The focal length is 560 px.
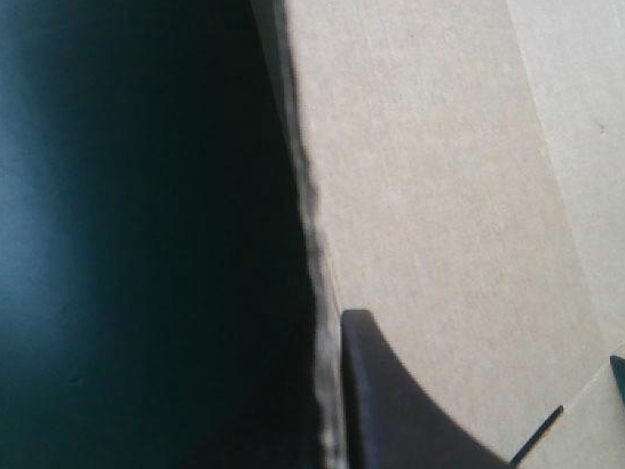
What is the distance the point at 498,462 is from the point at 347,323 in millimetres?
45

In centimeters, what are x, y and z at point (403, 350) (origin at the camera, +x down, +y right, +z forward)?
(3.6, 2.8, 17.7)

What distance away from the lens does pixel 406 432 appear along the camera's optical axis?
2.91 inches

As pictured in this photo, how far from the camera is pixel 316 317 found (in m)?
0.114

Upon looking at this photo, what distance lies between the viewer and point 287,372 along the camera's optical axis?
0.301ft

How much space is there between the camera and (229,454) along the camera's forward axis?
7.1 cm

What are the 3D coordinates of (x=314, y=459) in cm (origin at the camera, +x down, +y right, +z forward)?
(2.7, 0.0, 7.1)

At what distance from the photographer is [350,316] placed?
4.46 inches

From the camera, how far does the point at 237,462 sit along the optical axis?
69 mm

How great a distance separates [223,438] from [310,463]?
13 mm

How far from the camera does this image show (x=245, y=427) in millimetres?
78

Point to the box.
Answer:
(450, 163)

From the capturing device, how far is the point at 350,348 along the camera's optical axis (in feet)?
0.324
